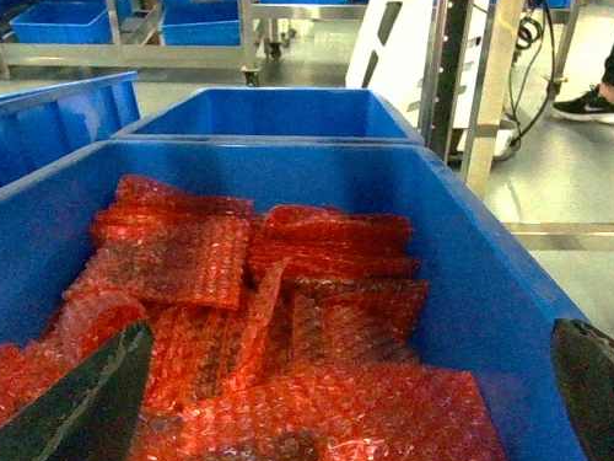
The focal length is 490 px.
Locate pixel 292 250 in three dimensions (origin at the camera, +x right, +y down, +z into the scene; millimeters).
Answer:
(-13, 17, 434)

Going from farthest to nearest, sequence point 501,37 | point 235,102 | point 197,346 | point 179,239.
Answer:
point 235,102
point 501,37
point 179,239
point 197,346

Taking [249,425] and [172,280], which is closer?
[249,425]

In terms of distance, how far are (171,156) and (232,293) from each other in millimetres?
210

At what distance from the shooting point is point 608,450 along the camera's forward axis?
3.30 inches

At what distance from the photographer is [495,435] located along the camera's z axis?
246 millimetres

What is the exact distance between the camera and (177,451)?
238mm

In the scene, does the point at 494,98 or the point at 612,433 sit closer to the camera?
the point at 612,433

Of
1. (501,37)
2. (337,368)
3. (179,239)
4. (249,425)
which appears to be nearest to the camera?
(249,425)

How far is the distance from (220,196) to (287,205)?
0.404 ft

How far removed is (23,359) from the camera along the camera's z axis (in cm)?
30.5

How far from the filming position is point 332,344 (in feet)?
1.158

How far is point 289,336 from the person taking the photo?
35.1 cm

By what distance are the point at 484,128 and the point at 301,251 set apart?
0.495 m

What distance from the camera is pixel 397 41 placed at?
146.5 cm

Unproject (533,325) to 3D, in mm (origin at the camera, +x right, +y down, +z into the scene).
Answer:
(102, 43, 222)

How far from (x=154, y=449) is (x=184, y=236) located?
22.5 cm

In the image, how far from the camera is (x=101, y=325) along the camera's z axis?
31.3cm

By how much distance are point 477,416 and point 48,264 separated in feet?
1.084

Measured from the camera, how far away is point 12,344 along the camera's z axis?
32.0cm

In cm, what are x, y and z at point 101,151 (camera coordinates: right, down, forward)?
(-20.7, -7.9, 49.1)

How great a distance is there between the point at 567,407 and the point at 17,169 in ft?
2.127

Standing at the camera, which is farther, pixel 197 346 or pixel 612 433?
pixel 197 346
